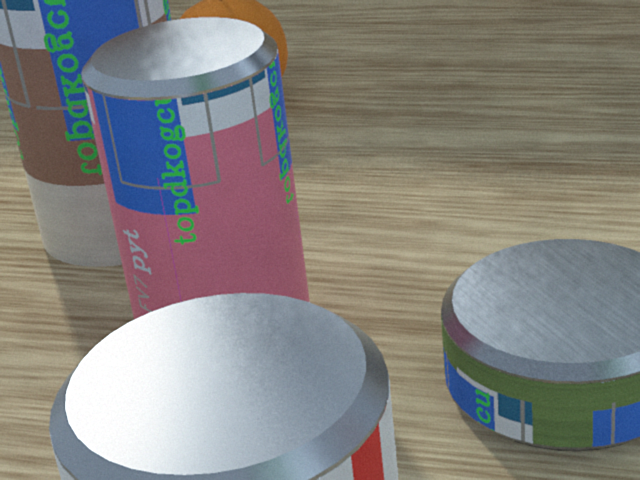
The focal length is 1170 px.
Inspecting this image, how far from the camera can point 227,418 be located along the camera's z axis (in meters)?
0.214

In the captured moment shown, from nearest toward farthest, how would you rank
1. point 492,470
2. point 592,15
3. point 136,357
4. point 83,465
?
point 83,465, point 136,357, point 492,470, point 592,15

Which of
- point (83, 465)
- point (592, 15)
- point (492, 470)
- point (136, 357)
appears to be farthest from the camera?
point (592, 15)

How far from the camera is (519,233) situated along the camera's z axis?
0.504 metres

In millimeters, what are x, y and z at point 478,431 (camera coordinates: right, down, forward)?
(53, 64, 393)

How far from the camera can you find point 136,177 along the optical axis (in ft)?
1.258

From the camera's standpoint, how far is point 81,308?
19.20 inches

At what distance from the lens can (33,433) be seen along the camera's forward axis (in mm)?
417

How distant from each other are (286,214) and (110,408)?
193 millimetres

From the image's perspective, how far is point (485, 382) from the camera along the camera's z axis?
377 millimetres

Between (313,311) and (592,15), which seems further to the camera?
(592,15)

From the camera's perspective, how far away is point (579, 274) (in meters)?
0.406

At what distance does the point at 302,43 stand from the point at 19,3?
300mm

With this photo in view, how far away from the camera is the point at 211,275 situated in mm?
397

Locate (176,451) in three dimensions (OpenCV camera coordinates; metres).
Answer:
(-0.025, 0.037, 0.207)

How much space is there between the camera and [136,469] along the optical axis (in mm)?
204

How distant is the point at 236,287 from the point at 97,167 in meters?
0.121

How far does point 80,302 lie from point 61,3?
12.3cm

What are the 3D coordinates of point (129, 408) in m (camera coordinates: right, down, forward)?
(-0.036, 0.032, 0.219)

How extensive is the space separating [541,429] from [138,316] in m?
0.148

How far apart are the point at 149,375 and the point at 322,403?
0.119 ft
